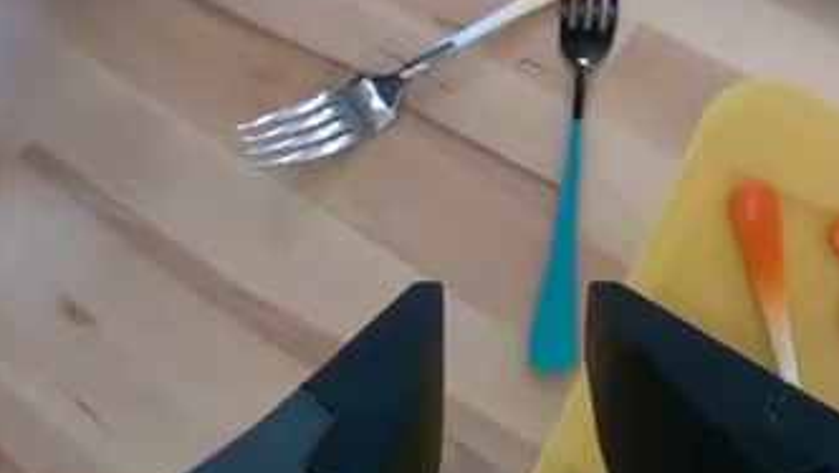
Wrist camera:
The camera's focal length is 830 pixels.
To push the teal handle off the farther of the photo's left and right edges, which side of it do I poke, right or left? Right.
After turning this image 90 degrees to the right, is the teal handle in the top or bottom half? Bottom.
